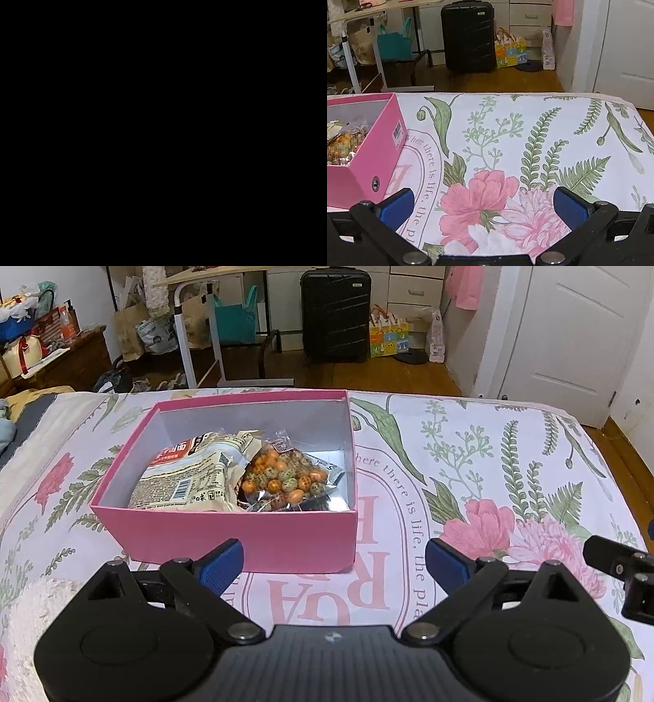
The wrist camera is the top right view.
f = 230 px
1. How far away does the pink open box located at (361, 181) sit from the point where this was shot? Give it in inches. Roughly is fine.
12 in
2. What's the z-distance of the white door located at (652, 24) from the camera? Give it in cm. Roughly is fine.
104 cm
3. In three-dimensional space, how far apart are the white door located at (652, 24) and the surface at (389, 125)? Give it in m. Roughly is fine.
1.47 m
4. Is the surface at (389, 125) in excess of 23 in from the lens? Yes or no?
No
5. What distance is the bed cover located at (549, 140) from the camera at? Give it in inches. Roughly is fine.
18 in
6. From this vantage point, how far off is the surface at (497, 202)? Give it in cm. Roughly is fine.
36 cm
